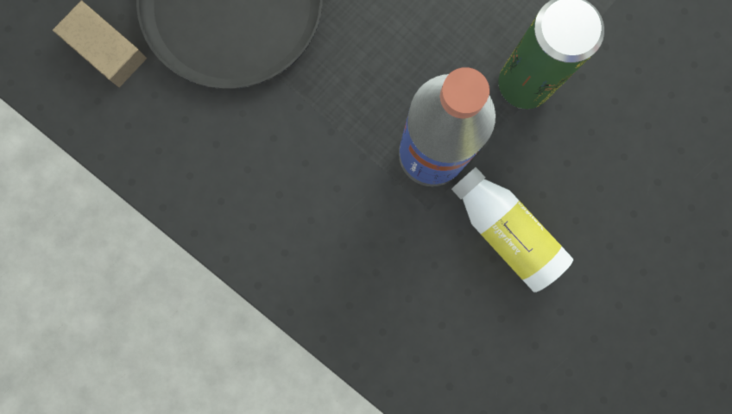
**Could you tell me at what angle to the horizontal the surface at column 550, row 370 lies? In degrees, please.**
0

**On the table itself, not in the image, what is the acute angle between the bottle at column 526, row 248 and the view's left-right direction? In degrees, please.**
48

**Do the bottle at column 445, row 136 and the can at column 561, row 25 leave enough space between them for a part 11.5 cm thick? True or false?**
False

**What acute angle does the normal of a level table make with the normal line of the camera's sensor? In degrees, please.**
7

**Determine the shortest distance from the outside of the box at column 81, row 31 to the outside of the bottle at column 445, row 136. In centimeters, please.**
26.3

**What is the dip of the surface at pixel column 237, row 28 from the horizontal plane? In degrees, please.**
0

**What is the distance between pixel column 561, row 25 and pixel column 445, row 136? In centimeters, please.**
13.2

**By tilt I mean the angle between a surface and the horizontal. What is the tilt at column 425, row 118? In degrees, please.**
64

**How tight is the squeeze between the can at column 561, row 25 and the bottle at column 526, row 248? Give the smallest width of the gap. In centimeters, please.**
7.6

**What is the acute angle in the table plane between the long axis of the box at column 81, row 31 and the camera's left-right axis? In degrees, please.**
41

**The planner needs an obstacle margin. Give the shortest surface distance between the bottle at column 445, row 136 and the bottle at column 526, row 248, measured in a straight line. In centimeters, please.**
0.6

